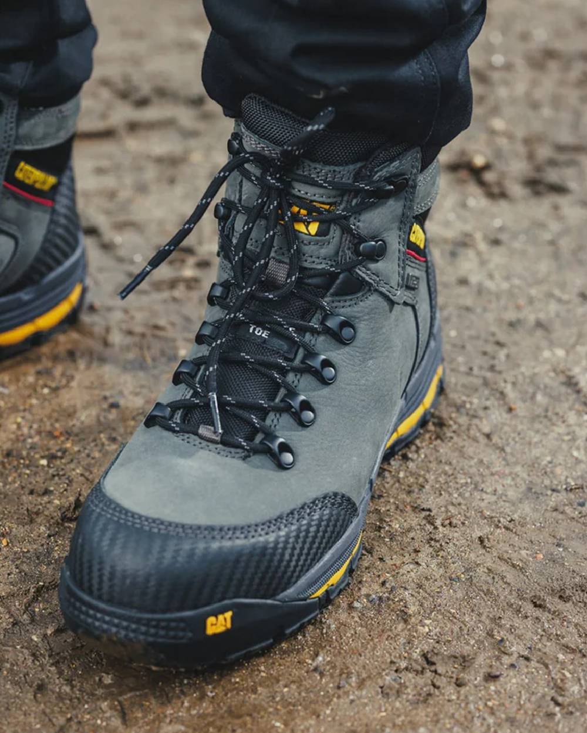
physical length of the boot toe cap at (198, 553) ... 0.11 metres
the gray work boot at (267, 404) width ... 0.13 metres
true distance the boot toe cap at (198, 553) to the yellow logo tag at (311, 224) ... 0.15 metres
